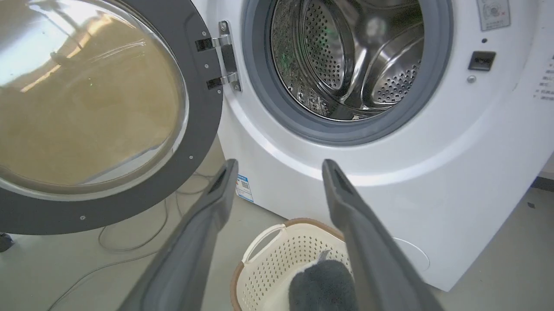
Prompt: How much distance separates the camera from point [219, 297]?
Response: About 0.497 metres

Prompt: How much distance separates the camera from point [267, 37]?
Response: About 0.423 metres

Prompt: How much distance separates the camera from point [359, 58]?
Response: About 0.645 metres

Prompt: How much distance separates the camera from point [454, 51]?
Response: About 0.247 metres

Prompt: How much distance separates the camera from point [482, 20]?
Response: About 0.218 metres

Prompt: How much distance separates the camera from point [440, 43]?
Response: About 0.250 metres

